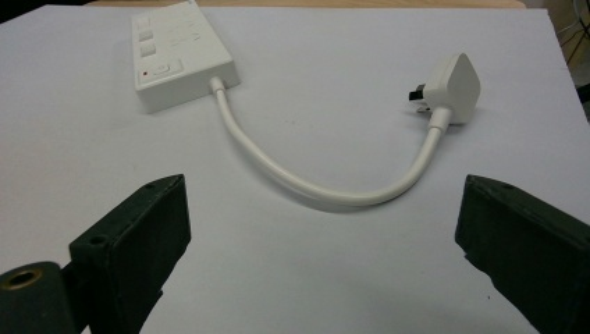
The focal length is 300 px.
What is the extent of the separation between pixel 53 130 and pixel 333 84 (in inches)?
9.72

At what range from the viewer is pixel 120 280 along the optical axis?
61 mm

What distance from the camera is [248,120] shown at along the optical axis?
0.237 metres

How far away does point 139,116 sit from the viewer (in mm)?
261

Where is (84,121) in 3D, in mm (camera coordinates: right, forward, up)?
(-186, 266, 40)

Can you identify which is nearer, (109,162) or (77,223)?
(77,223)

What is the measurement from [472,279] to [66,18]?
67.2 centimetres

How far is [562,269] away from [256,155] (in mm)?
154

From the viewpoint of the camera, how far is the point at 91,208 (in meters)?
0.190

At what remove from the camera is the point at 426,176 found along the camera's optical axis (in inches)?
6.96

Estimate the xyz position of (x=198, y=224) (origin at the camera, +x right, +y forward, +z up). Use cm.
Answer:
(-5.5, 17.2, -3.3)

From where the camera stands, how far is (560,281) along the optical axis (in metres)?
0.063

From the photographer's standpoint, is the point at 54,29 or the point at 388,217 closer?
the point at 388,217

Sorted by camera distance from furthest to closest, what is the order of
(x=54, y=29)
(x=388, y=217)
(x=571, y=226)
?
(x=54, y=29), (x=388, y=217), (x=571, y=226)

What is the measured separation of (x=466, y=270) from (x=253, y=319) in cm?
9.8

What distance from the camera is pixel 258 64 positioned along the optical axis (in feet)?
0.990

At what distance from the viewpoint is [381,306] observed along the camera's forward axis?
0.129 metres

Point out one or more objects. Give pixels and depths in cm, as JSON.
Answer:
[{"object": "plug", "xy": [451, 86], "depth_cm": 18.4}]
